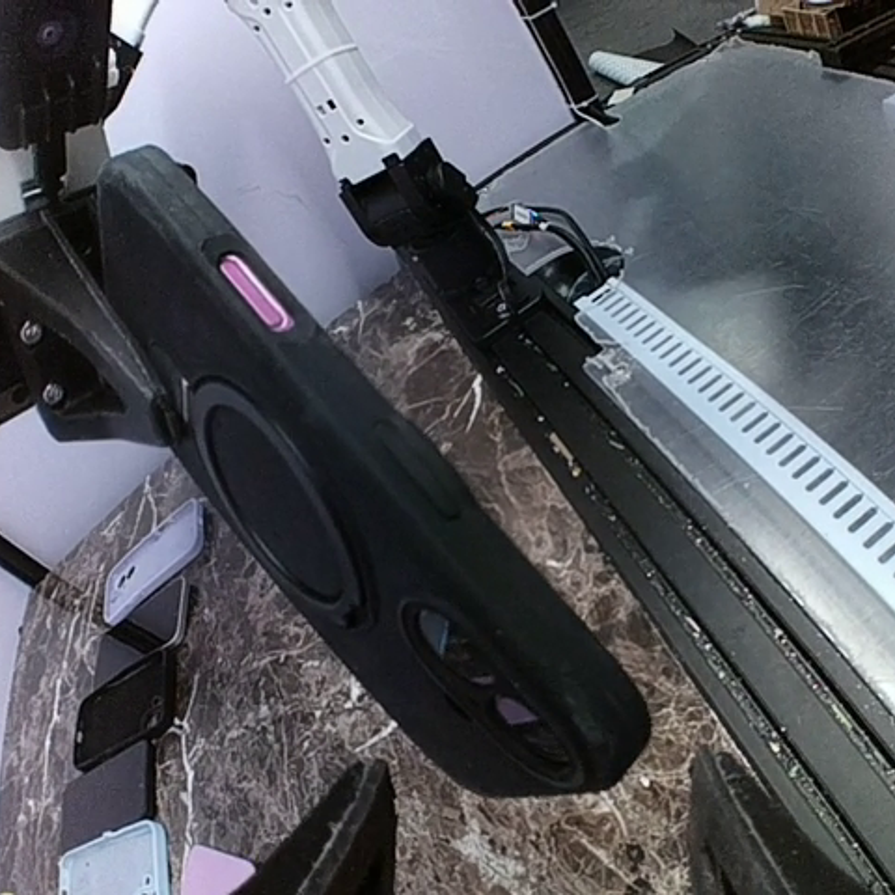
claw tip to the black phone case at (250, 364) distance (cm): 8.2
